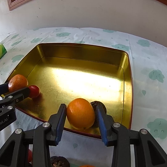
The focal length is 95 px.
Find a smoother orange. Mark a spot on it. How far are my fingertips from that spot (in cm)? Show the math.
Where the fingertips would meet: pixel (81, 109), depth ≈ 12.9 cm
Smoother orange: pixel (80, 113), depth ≈ 10.1 cm
Ahead = object depth - fingertip depth = 10.1 - 12.9 = -2.8 cm
Right of the fingertips ≈ -0.2 cm
Down from the fingertips ≈ -0.2 cm
Total distance = √(ahead² + right² + down²) = √((-2.8)² + (-0.2)² + (-0.2)²) = 2.8 cm
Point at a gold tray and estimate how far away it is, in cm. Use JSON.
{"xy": [81, 50], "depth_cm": 21.7}
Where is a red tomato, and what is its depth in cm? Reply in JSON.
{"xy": [34, 91], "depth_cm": 17.1}
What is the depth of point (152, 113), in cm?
14.6
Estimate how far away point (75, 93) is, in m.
0.19
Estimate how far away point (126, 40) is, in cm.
31.7
